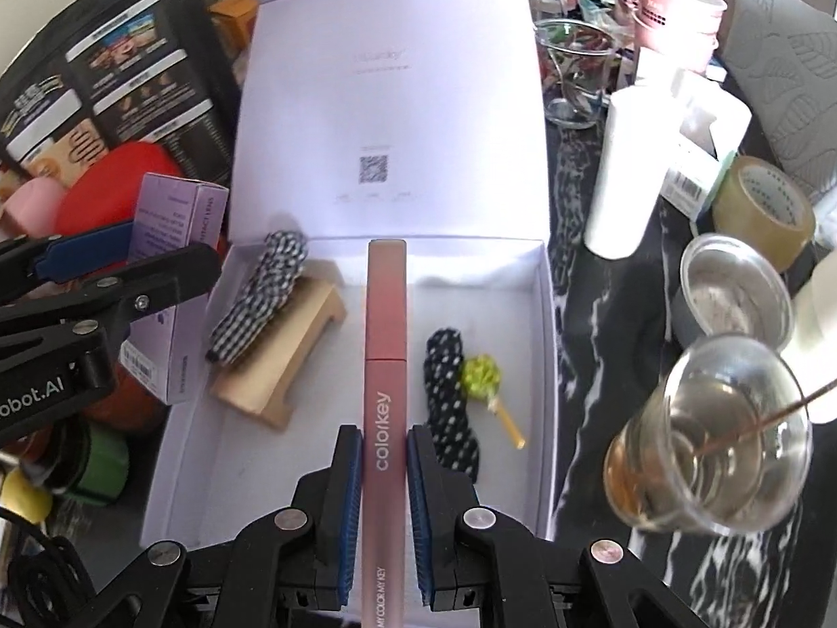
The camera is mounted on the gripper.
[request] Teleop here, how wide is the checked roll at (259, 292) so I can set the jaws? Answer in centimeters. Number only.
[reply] 2.9
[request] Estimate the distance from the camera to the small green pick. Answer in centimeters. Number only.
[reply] 23.7
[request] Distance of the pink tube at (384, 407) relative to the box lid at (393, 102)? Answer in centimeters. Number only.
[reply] 21.8
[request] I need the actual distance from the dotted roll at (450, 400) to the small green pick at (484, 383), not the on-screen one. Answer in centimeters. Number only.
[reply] 2.2
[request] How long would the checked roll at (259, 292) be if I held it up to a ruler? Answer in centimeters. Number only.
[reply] 10.0
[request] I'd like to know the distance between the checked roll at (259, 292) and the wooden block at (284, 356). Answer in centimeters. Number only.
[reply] 4.4
